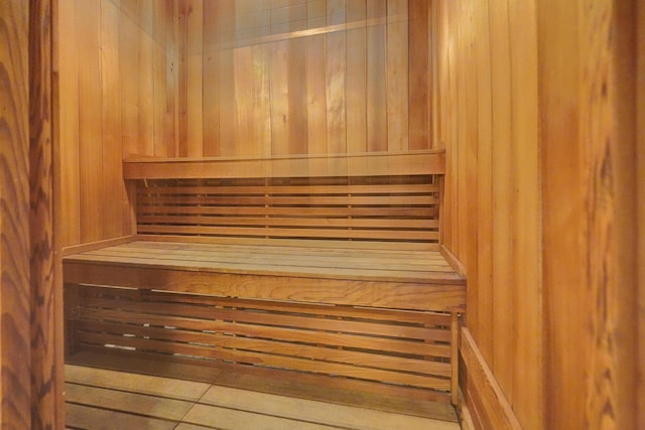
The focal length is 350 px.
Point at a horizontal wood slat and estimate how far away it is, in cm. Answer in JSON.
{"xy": [269, 333], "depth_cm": 155.1}
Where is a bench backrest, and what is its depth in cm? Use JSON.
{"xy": [292, 206], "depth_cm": 200.2}
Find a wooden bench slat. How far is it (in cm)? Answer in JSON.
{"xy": [273, 270], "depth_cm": 144.0}
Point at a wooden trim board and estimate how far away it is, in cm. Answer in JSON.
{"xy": [286, 167], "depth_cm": 190.6}
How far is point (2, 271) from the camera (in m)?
0.666
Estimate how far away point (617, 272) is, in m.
0.605
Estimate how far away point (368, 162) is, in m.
1.831
